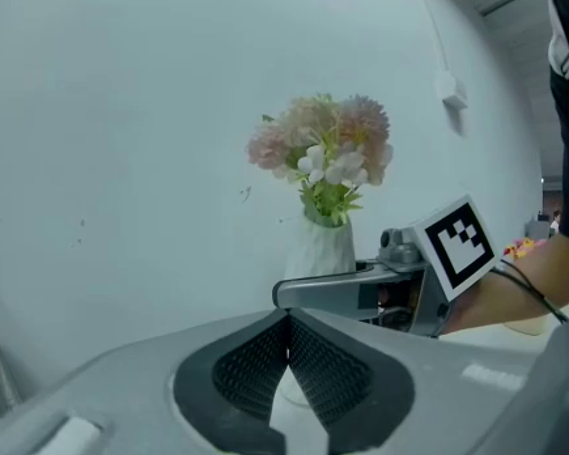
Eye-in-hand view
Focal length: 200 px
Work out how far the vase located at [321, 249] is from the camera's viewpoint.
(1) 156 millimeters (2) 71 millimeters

(1) 156 millimeters

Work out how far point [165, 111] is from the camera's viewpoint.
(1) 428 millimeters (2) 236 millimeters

(2) 236 millimeters

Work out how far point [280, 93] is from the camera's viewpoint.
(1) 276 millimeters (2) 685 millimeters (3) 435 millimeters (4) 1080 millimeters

(1) 276 millimeters

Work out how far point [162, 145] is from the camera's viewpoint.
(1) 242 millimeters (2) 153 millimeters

(1) 242 millimeters

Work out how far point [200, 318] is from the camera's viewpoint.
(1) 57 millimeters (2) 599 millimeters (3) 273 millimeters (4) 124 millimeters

(3) 273 millimeters

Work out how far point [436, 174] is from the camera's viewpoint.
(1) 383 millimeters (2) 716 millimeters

(1) 383 millimeters

